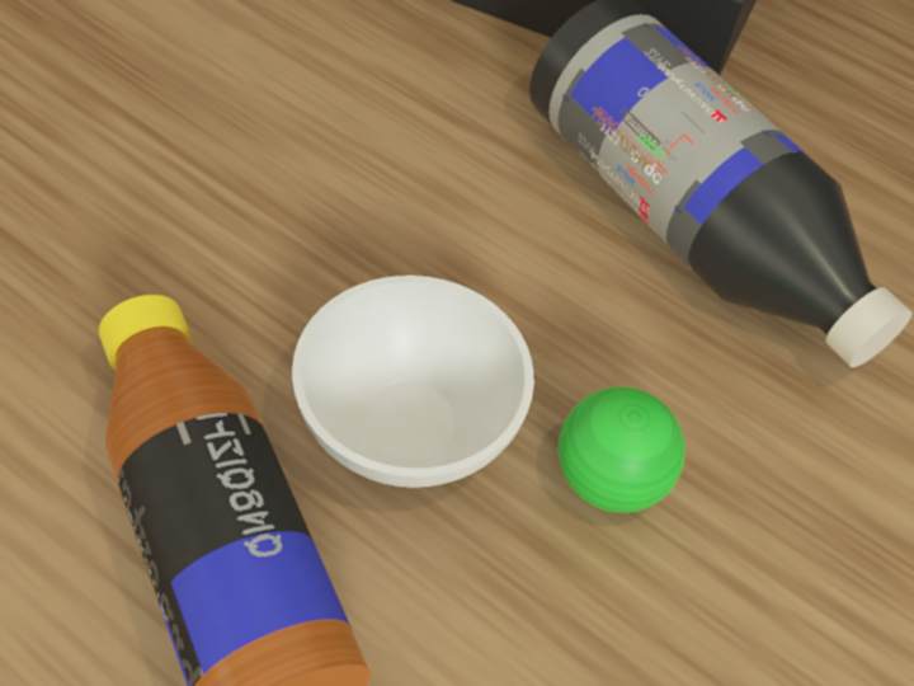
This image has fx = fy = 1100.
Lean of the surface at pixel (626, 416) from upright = 82°
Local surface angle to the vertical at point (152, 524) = 39°
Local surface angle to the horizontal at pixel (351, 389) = 42°
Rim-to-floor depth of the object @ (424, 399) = 3.4 centimetres
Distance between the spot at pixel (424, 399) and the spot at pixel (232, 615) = 12.9 centimetres
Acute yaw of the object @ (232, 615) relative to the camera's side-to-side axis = 64°
